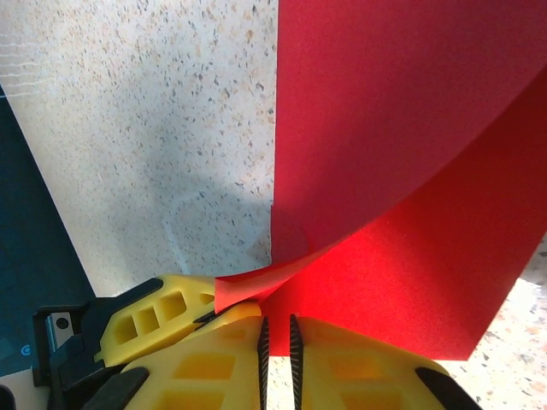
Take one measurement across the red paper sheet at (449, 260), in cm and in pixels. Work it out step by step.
True size: about 4.3 cm
Endpoints: (401, 201), (494, 314)
Size in the image = sqrt((494 - 401)^2 + (314 - 201)^2) = 146 px
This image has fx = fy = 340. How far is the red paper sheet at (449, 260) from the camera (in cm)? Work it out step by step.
Distance = focal length * true size / size in the image = 340 * 4.3 / 146 = 10.0 cm
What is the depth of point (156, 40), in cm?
17.5
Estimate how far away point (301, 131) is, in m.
0.124
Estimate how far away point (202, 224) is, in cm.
21.1
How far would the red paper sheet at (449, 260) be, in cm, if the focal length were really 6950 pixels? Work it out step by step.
Distance = focal length * true size / size in the image = 6950 * 4.3 / 146 = 204.7 cm
